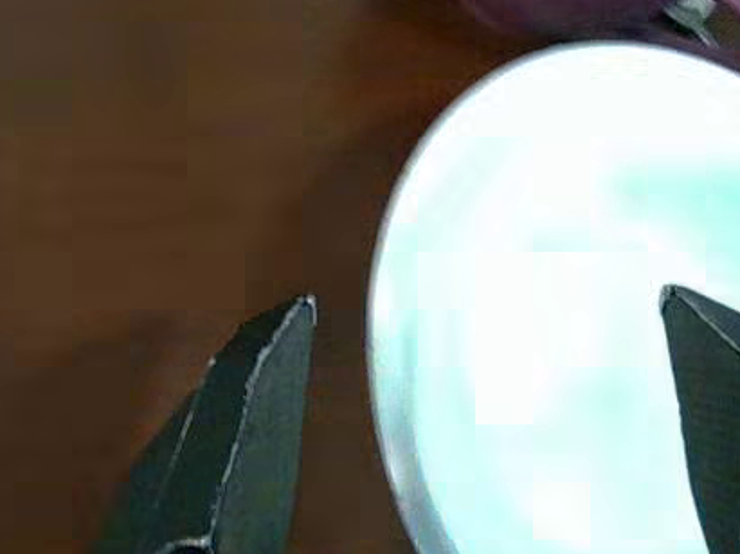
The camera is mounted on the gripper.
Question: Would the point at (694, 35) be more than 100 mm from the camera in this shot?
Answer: Yes

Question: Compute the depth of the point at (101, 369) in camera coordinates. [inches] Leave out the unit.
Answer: 6.2

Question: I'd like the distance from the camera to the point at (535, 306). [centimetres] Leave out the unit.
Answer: 18.7

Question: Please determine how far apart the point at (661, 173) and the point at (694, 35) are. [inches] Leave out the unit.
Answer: 3.1

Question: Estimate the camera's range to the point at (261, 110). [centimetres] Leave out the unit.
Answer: 18.9

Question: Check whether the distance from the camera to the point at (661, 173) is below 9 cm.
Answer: No

